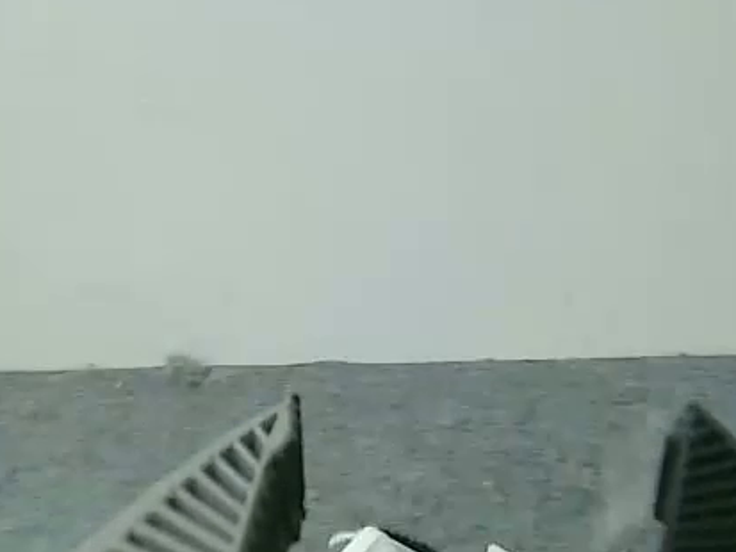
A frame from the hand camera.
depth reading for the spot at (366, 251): 52.7 cm.
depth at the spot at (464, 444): 44.1 cm.
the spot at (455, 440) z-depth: 44.4 cm.
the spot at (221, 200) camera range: 52.9 cm.
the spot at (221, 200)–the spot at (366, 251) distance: 10.0 cm.
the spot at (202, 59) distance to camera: 48.9 cm.
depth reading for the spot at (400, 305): 54.0 cm.
